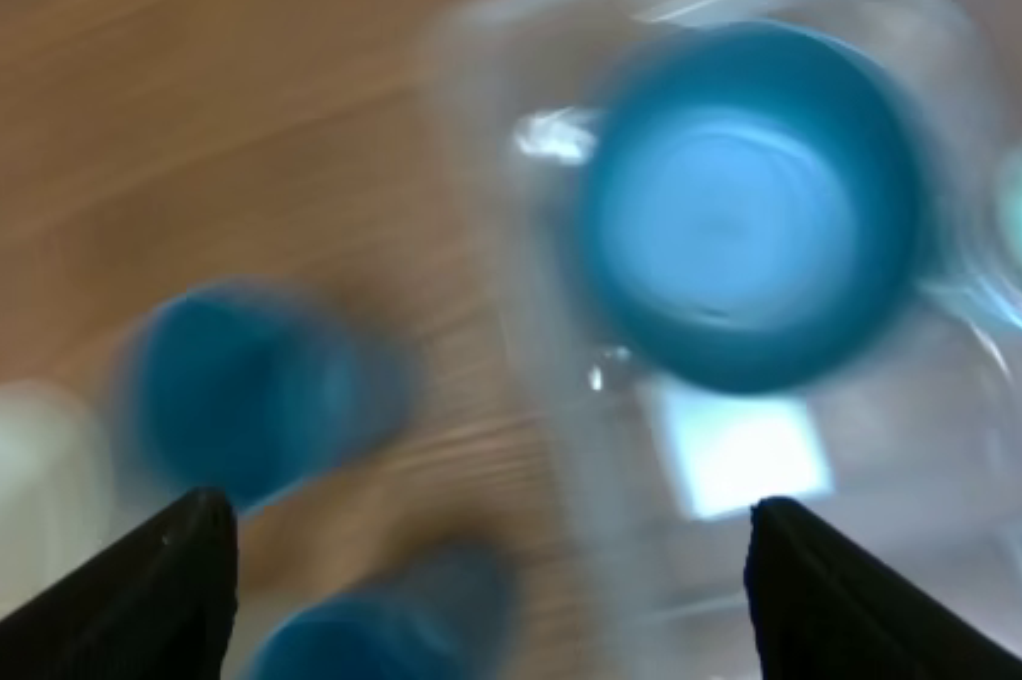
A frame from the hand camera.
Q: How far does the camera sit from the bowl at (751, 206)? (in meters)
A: 0.398 m
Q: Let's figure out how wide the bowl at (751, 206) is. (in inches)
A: 6.4 in
